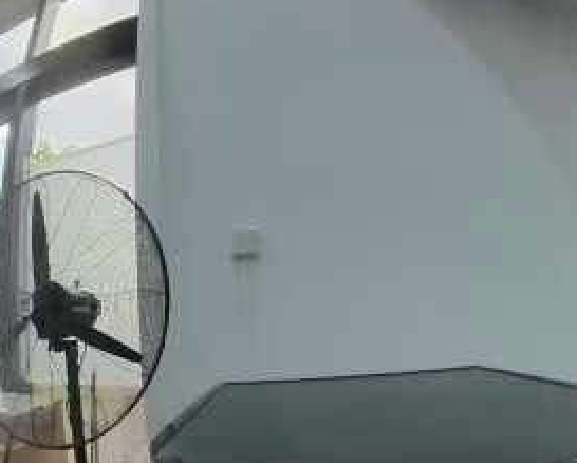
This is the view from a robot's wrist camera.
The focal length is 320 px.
Input: Which one is farther, camera-wise: point <187, 136> or point <392, 309>?
Output: point <187, 136>
Input: What is the distance between the camera and point <20, 428>? [cm]
Output: 72.3
Input: Point <203, 252> — depth? [cm]
Output: 105.4
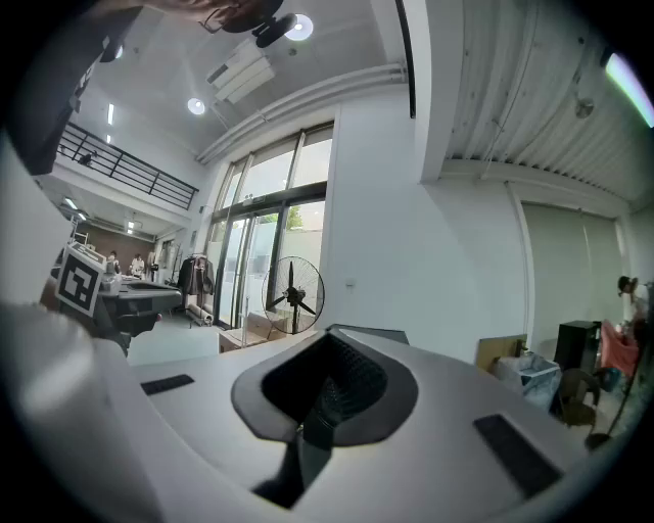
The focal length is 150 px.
Input: Which one is farther, camera-wise: point <190, 221> or point <449, 306>?
Output: point <190, 221>
Input: What is the distance between the camera and point <376, 264>? [cm]
Output: 160.0
Input: Point <318, 221> — depth? [cm]
Output: 240.5
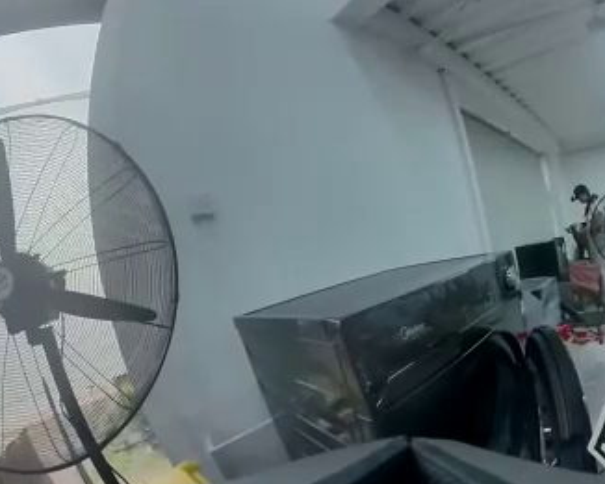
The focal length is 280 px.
Input: Which one is farther, camera-wise: point <160, 251> or point <299, 134>?
Output: point <299, 134>
Input: What is the distance between the camera and point <201, 458>? [cm]
Output: 84.2
Input: Point <476, 140> — depth? [cm]
Output: 295.6
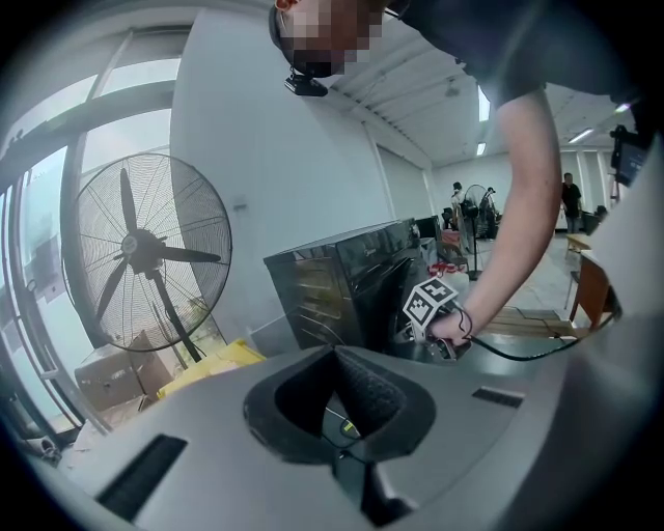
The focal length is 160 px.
Input: Which one is farther, camera-wise: point <189, 216> or point <451, 178>?
Output: point <451, 178>
Input: What is the distance between the camera and point <245, 195>? [cm]
Output: 93.6
Input: Point <387, 341> — depth? [cm]
Output: 45.8
